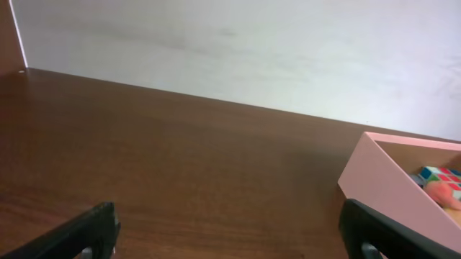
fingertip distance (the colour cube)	41.3 cm
